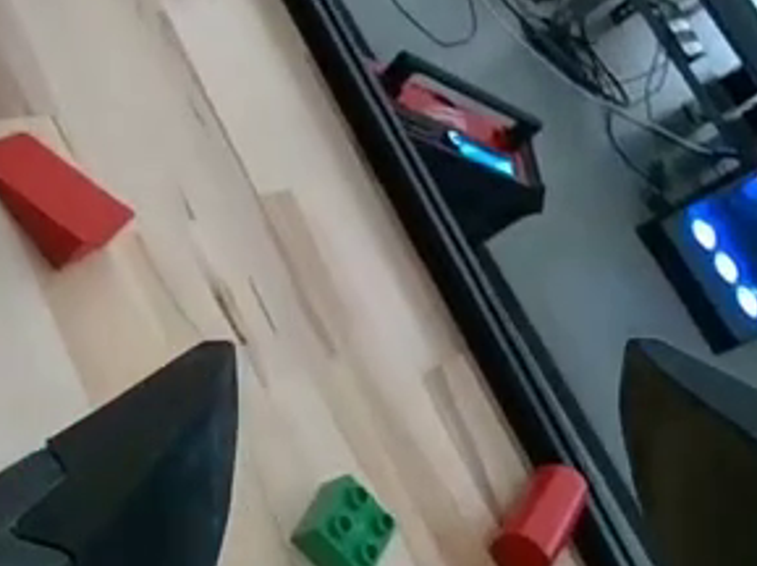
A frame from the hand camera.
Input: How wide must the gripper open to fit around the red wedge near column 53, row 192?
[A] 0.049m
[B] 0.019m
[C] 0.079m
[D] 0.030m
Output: D
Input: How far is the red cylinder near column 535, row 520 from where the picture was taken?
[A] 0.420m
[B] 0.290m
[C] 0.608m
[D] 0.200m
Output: A
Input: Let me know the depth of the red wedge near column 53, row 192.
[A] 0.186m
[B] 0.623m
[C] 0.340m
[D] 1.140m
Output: C
